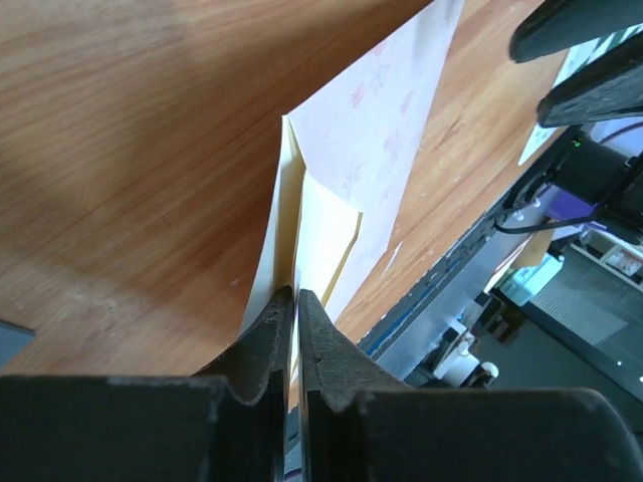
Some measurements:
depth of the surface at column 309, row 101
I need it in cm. 13.1 cm.
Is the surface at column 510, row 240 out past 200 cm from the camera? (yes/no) No.
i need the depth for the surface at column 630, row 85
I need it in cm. 12.4 cm.
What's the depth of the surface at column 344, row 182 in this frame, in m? 0.173 m.
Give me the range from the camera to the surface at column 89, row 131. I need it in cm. 8.7 cm.
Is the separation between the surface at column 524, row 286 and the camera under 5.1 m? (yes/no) Yes.
